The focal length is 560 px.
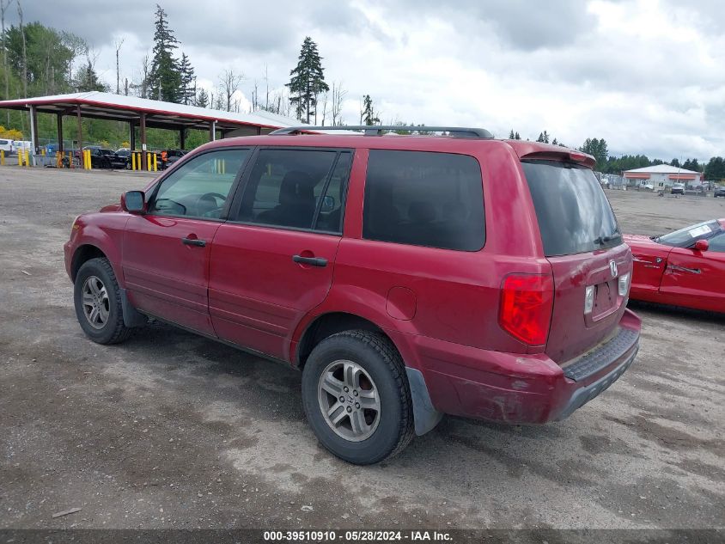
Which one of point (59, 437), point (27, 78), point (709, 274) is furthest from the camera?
point (27, 78)

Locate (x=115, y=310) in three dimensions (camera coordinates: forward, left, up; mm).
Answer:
(4686, 2060, -322)

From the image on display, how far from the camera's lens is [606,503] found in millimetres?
2972

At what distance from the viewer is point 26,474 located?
2.93m

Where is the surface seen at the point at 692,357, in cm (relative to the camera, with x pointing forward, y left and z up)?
(553, -324, -84)

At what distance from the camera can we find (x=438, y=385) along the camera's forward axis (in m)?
2.84

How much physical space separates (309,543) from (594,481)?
169 centimetres

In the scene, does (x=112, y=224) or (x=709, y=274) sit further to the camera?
(x=709, y=274)

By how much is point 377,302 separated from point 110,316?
2.82 metres

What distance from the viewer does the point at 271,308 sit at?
3.51 m

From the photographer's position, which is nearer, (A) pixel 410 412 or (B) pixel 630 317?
(A) pixel 410 412

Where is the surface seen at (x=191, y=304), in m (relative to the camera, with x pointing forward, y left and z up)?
(4.04, 1.23, -0.23)

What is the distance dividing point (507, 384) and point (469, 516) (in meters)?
0.71

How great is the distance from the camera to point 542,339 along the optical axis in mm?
2671

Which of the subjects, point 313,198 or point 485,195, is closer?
point 485,195

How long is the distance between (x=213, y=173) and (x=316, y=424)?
2059mm

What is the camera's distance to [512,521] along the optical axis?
277 cm

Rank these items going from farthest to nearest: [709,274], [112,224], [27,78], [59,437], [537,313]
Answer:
[27,78]
[709,274]
[112,224]
[59,437]
[537,313]

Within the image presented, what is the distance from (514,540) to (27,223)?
11786 millimetres

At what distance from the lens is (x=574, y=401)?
2.79 meters

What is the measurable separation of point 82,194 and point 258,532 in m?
17.5

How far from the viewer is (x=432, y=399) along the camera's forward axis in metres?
2.89

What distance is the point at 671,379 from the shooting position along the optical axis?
491cm
